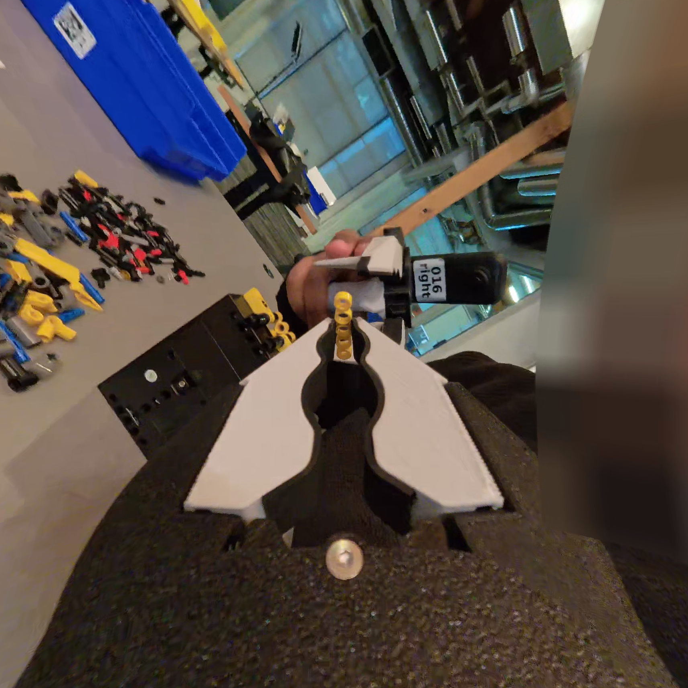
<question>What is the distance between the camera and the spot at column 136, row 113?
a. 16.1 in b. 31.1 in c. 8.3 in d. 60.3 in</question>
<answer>a. 16.1 in</answer>
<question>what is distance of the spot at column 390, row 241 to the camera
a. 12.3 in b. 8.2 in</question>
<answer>b. 8.2 in</answer>
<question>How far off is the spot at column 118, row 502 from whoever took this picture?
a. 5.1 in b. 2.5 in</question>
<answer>b. 2.5 in</answer>
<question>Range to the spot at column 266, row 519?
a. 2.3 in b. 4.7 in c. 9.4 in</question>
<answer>a. 2.3 in</answer>
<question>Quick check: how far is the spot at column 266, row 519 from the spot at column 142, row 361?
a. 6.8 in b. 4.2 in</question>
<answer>a. 6.8 in</answer>
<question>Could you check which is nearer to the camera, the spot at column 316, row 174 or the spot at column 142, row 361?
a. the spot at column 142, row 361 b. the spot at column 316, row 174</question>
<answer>a. the spot at column 142, row 361</answer>
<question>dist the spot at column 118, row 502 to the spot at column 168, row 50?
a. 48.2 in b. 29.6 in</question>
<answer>b. 29.6 in</answer>
